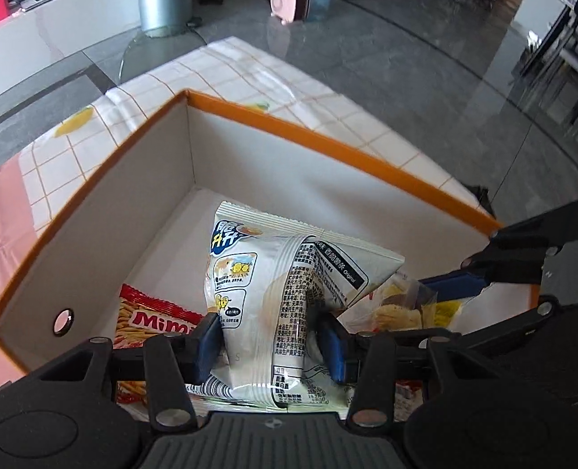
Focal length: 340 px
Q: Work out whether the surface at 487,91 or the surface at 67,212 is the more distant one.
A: The surface at 487,91
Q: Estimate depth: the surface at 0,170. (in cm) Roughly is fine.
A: 28 cm
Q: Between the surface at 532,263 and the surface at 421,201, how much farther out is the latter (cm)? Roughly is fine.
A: 8 cm
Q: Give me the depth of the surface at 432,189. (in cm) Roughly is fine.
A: 21 cm
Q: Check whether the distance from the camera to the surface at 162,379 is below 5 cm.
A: No
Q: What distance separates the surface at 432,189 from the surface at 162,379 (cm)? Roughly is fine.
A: 20 cm
